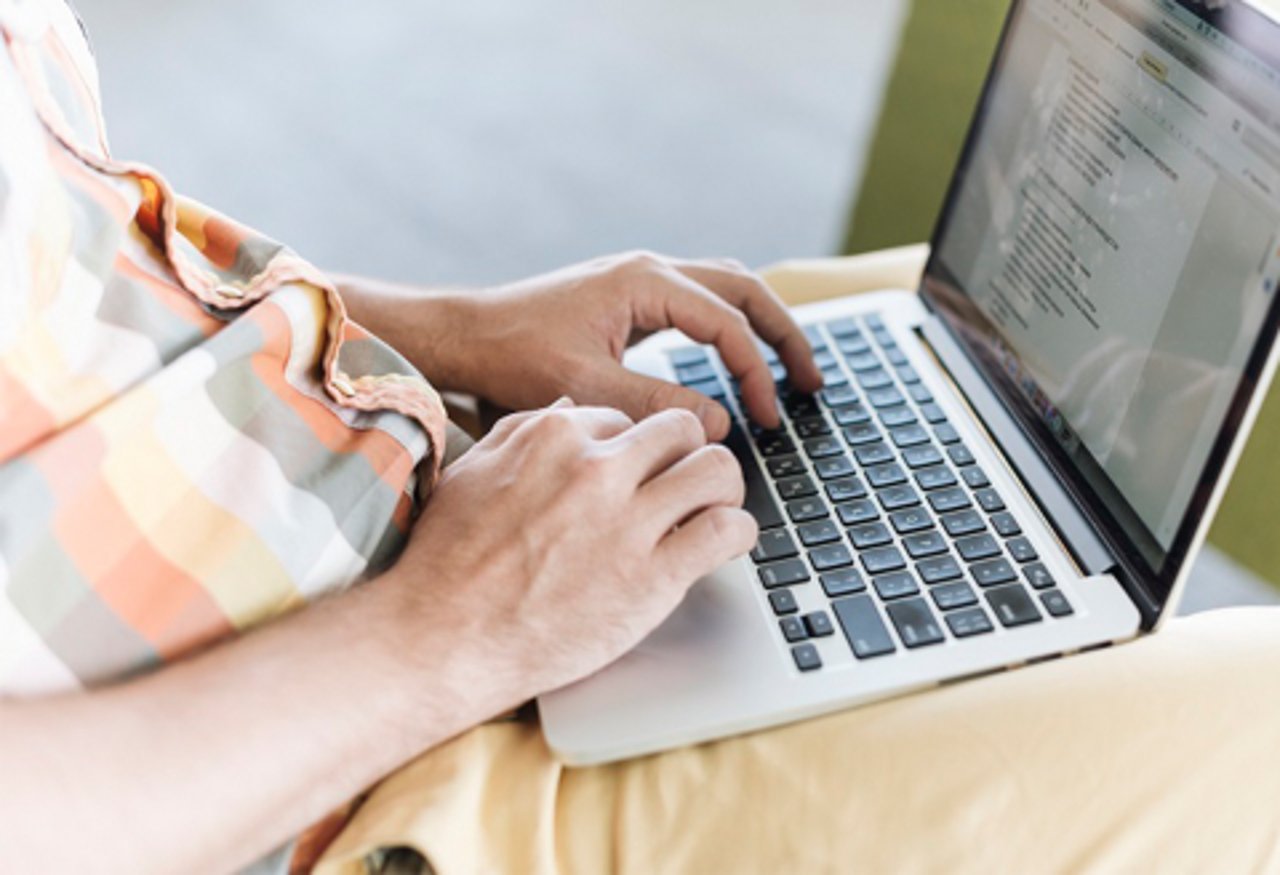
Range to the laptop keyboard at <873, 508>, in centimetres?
90.5
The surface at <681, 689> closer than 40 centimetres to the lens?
no
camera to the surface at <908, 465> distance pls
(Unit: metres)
0.931
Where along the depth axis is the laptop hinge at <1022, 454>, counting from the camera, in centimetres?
93.5
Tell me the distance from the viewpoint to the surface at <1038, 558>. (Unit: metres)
0.868
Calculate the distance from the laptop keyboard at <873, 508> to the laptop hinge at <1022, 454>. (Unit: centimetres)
8.8
